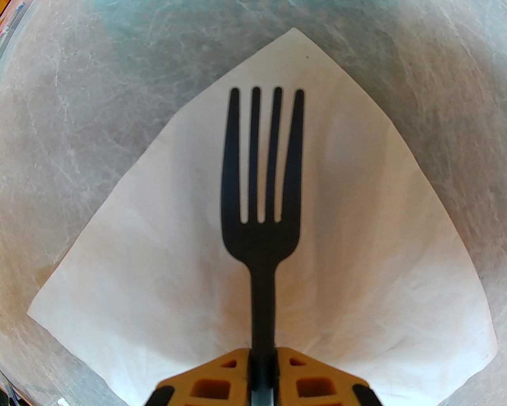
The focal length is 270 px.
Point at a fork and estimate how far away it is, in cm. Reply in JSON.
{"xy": [261, 246], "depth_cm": 9.3}
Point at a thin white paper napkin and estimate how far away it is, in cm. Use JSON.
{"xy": [381, 295], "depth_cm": 9.3}
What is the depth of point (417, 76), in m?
0.083
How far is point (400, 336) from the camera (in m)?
0.094
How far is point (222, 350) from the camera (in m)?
0.102
